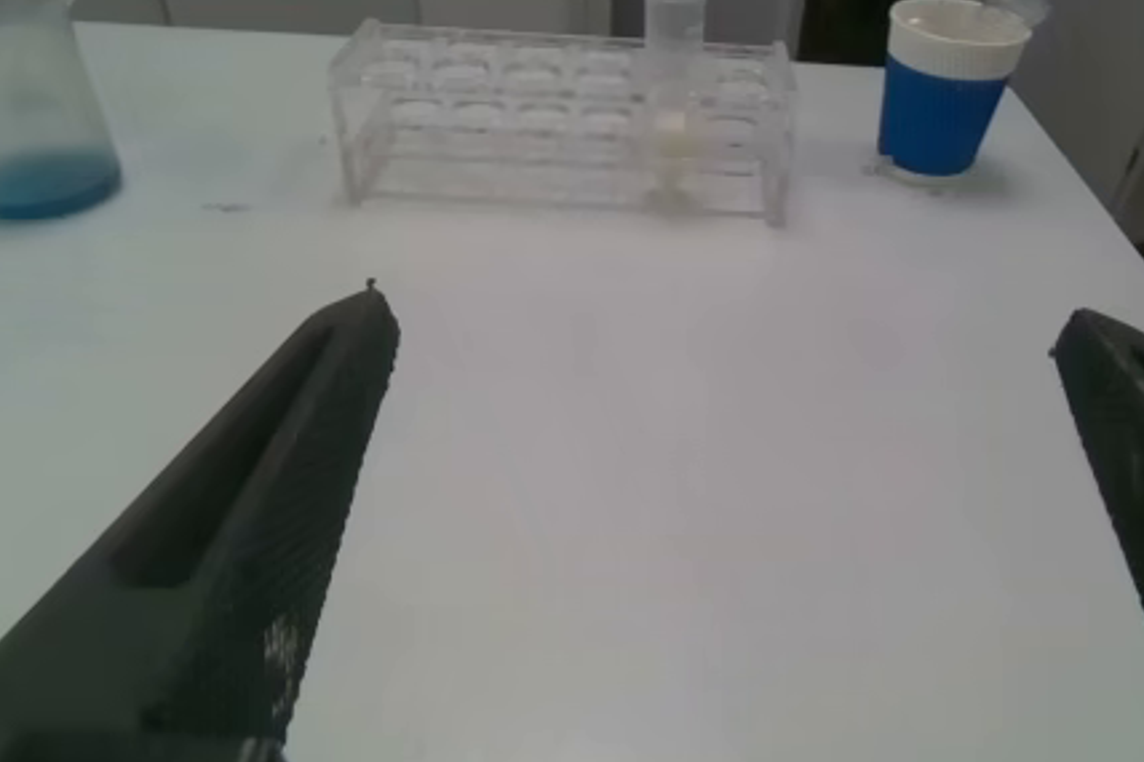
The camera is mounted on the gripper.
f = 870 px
Verify: width of the blue-and-white paper cup > 0.16m? nope
Length of the blue-and-white paper cup? 0.100m
Range to the blue-and-white paper cup? 0.498m
